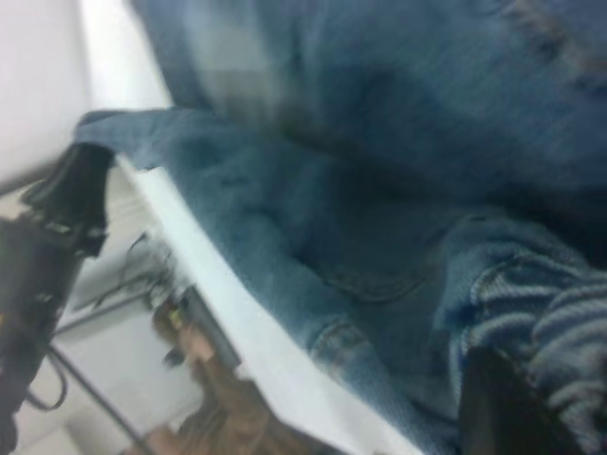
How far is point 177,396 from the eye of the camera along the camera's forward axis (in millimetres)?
3093

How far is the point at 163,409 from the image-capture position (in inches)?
120.29

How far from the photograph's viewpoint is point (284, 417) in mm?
946

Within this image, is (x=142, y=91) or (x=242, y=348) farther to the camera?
(x=242, y=348)

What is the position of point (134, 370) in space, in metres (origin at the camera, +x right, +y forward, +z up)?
(-0.862, 3.041, -0.722)

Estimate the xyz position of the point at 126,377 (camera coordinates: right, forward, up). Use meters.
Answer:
(-0.896, 3.023, -0.757)

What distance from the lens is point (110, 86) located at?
2.337ft

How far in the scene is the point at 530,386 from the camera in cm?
10.9

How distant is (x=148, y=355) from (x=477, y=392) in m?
3.141

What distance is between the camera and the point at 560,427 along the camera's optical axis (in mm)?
98

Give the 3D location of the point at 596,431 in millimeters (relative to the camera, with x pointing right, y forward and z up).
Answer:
(48, 94, -32)

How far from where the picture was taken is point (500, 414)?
3.86 inches

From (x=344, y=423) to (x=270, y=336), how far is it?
0.457 feet

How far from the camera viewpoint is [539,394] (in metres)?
0.107

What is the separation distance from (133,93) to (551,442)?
62.0 centimetres

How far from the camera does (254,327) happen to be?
767mm

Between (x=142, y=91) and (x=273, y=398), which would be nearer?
(x=142, y=91)

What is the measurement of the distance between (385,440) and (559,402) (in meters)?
0.473
